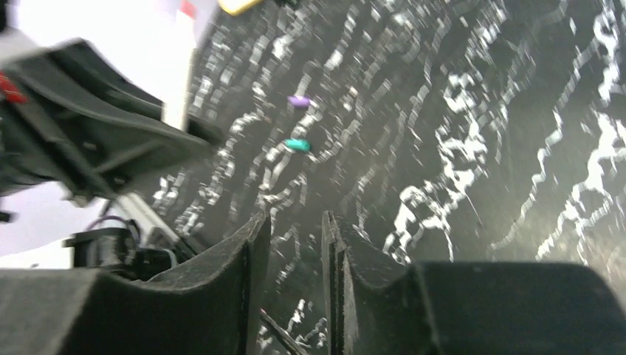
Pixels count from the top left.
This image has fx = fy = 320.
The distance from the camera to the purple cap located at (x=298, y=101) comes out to 463 millimeters.
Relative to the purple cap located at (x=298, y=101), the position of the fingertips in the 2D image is lower.
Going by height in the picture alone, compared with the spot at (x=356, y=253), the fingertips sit higher.
